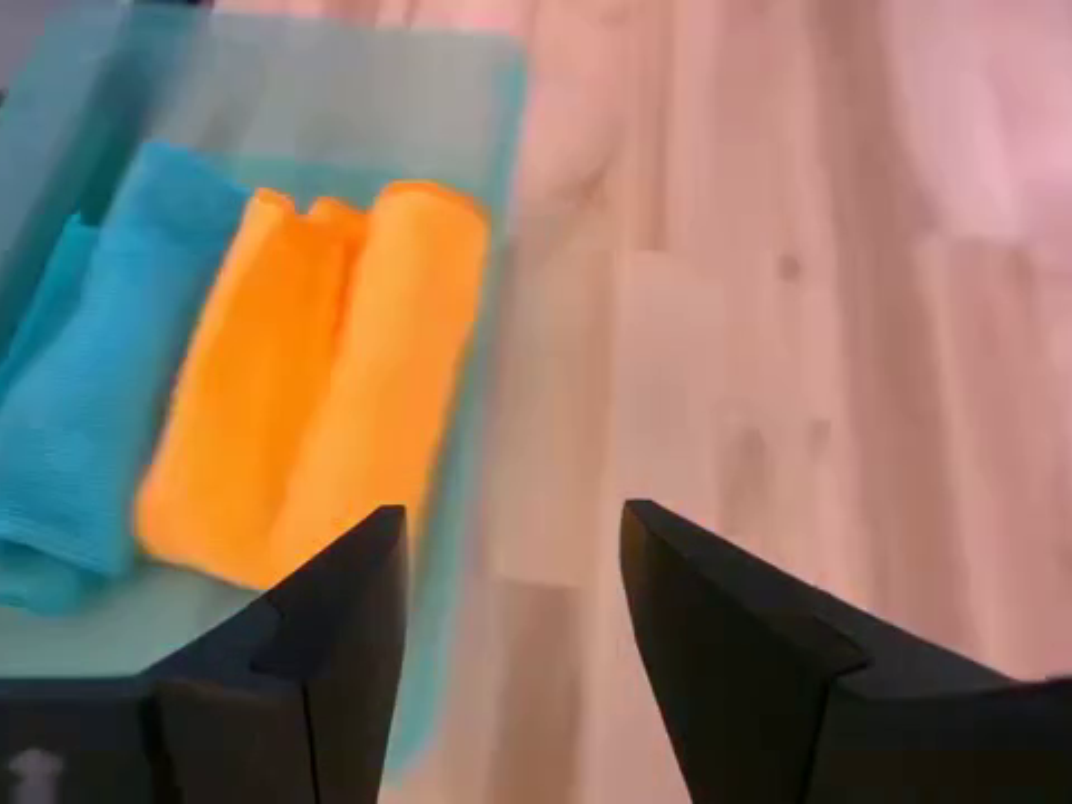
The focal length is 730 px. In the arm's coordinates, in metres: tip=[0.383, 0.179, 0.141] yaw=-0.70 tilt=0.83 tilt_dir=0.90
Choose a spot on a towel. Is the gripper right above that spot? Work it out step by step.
Towel: pixel (52, 447)
Spot straight below the gripper: (489, 669)
Gap right in the picture ≈ -0.142 m
Gap up in the picture ≈ 0.063 m
Picture right, in the arm's axes = (cos(yaw), sin(yaw)) = (cos(-0.70), sin(-0.70)) = (0.765, -0.644)
Picture up, in the arm's axes = (-sin(yaw), cos(yaw)) = (0.644, 0.765)
Move = gap right · picture right + gap up · picture up = -0.142 · (0.765, -0.644) + 0.063 · (0.644, 0.765) = (-0.068, 0.140) m
New position = tip + move = (0.383, 0.179) + (-0.068, 0.140) = (0.315, 0.319) m
Distance to move = √((-0.068)² + 0.140²) = 0.156 m
Lined up (within 0.02 m)? 0.156 ≥ 0.02, so no
